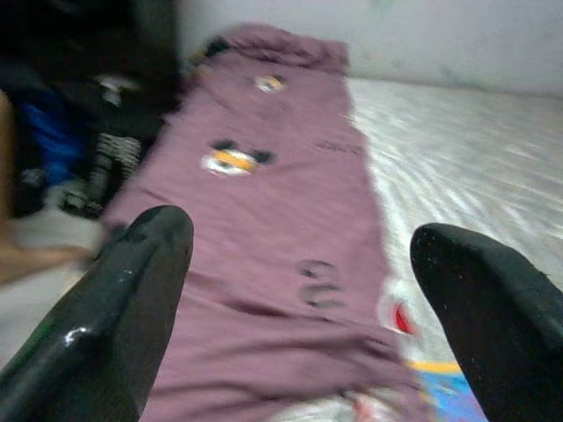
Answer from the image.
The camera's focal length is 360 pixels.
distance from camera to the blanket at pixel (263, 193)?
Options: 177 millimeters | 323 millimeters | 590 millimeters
590 millimeters
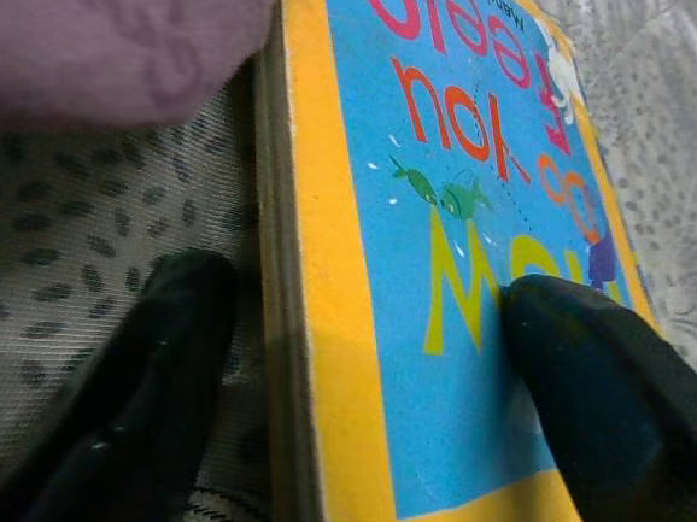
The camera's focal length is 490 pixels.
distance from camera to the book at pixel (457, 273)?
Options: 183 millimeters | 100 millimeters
100 millimeters
